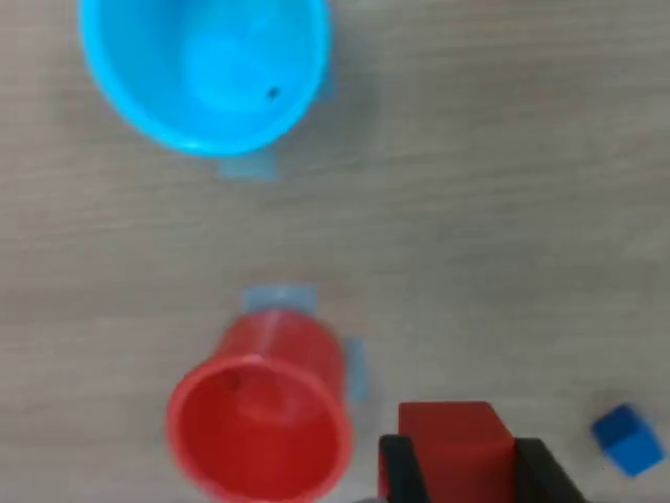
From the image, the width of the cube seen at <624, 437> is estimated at 2.8 cm.
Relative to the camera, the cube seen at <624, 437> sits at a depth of 36.2 cm.
